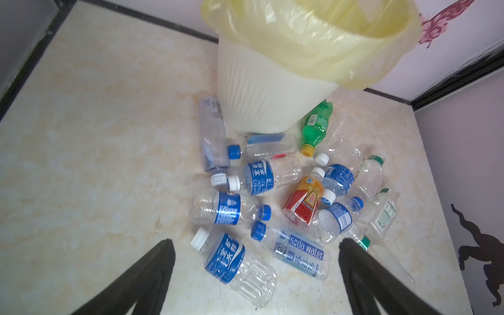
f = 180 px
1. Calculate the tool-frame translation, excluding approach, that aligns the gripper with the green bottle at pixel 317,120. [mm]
165 right, then 51 down
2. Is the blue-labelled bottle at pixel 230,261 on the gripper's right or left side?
left
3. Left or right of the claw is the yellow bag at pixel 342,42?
right
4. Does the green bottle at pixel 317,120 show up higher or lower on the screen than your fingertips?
higher
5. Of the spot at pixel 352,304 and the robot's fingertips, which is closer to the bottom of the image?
the spot at pixel 352,304
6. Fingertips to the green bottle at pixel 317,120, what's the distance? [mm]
407
